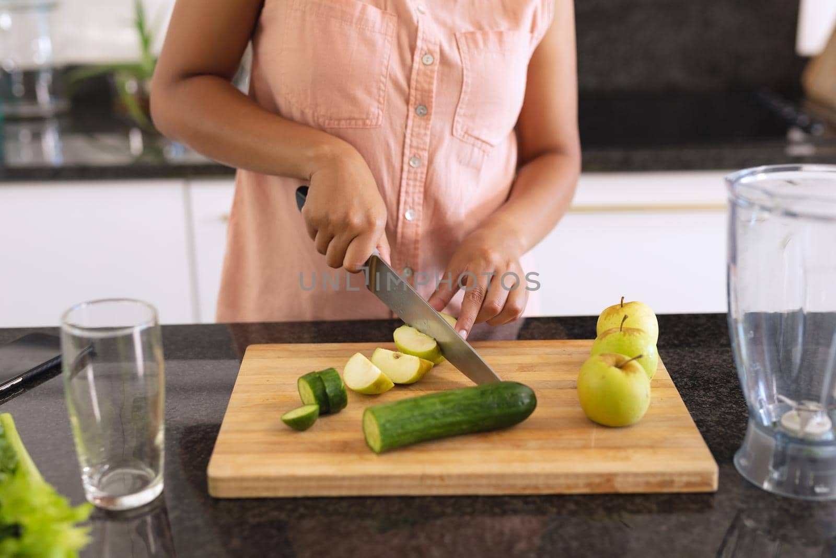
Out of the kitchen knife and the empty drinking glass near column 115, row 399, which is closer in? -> The empty drinking glass.
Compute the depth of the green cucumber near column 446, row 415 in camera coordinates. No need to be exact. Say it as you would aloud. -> Nine hundred ninety millimetres.
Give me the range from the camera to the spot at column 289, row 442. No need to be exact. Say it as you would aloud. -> Nine hundred ninety-five millimetres.
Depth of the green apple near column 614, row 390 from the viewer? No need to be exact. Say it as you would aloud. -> Nine hundred ninety-six millimetres.
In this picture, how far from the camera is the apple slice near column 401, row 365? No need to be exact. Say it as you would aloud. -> One thousand eighty-nine millimetres.
